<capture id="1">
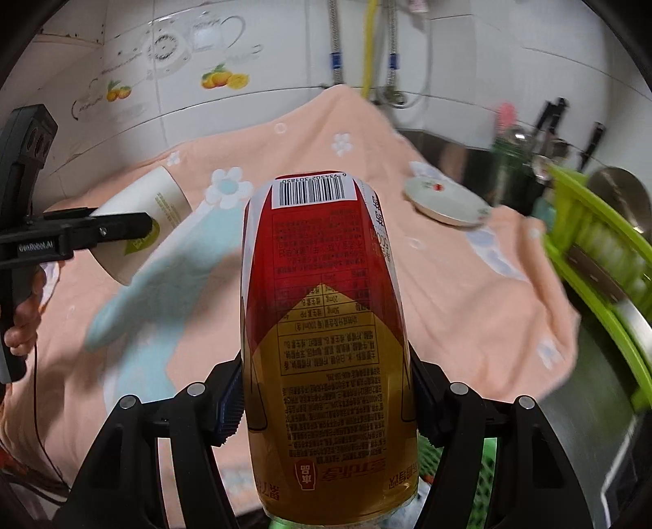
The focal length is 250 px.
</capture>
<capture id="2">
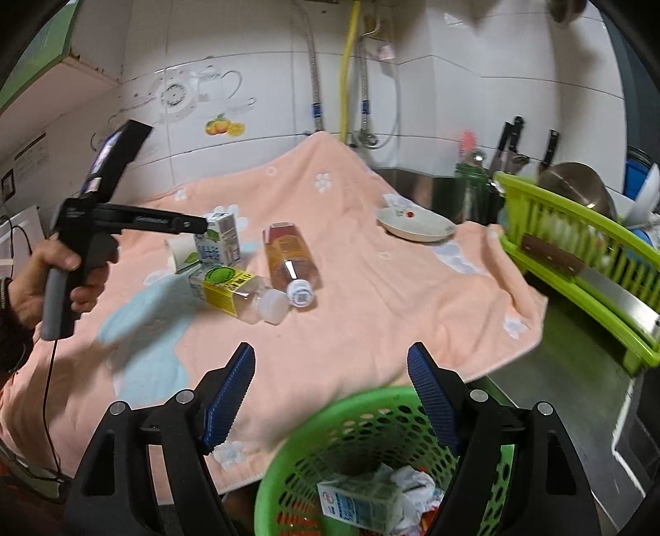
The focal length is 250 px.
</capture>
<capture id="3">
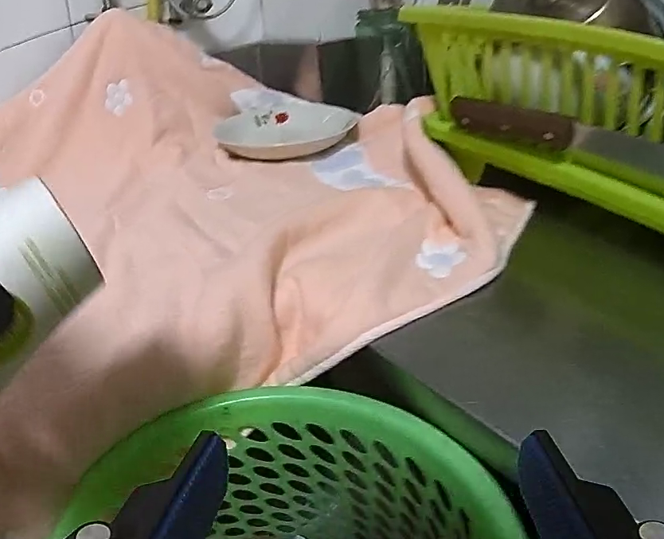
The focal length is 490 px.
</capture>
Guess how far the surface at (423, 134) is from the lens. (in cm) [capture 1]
56.6 cm
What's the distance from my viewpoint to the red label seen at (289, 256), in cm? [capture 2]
32.4 cm
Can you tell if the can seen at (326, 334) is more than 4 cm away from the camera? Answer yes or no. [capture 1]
yes
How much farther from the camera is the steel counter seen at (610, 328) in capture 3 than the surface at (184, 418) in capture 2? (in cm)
22.4 cm
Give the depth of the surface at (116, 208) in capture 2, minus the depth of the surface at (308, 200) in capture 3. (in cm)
-31.9 cm
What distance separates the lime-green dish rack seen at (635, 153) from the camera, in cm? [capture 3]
29.9 cm
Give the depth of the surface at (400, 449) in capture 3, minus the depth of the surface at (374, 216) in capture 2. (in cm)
-30.0 cm
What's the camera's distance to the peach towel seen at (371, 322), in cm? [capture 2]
29.7 cm
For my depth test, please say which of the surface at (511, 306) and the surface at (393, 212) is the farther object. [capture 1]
the surface at (393, 212)
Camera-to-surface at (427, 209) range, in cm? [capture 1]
40.4 cm
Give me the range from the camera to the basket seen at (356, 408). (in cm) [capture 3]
29.5 cm
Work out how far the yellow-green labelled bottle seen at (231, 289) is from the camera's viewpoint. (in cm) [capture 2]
29.6 cm
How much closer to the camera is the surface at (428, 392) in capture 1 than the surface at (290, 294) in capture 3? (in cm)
26.1 cm
